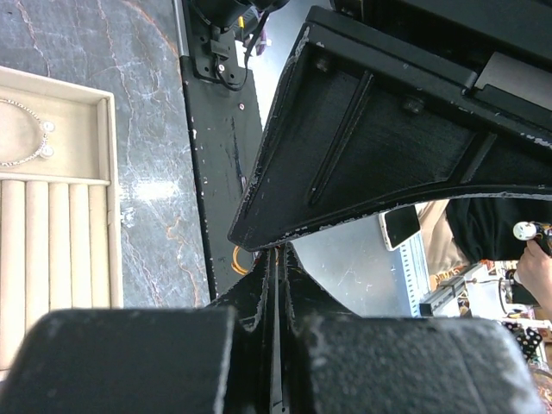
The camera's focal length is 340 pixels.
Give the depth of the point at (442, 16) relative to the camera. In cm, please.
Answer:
8.5 cm
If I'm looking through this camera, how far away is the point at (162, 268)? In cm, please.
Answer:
34.7 cm
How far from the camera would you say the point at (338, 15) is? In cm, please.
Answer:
9.4 cm
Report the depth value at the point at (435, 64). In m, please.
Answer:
0.090 m
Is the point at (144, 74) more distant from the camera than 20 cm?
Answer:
Yes
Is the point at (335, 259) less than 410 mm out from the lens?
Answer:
No
